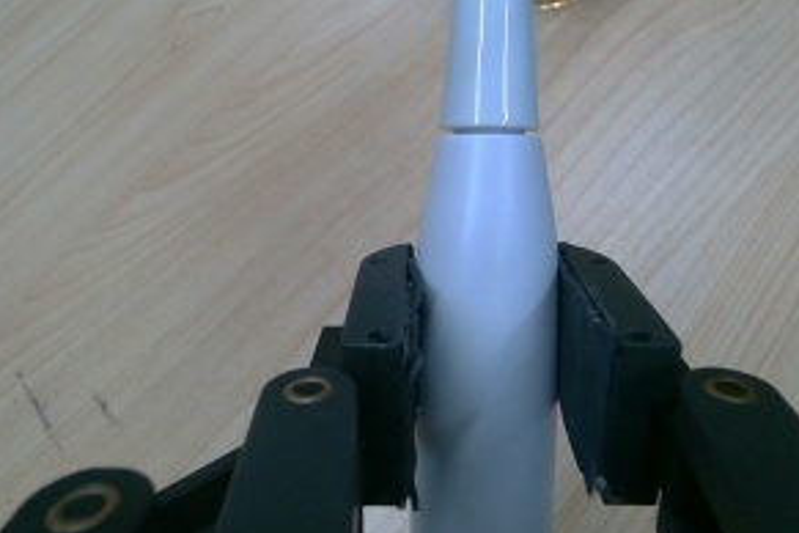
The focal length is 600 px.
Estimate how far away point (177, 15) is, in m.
0.286
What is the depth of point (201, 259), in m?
0.235
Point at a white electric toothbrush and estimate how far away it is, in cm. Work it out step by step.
Pixel: (481, 520)
Edges: (418, 259), (555, 262)
Size in pixels = √((555 - 418)² + (262 - 259)²) = 137 px
Actual size ≈ 2.2 cm
Depth = focal length · actual size / size in pixels = 600 · 2.2 / 137 = 9.6 cm
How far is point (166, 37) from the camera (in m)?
0.282
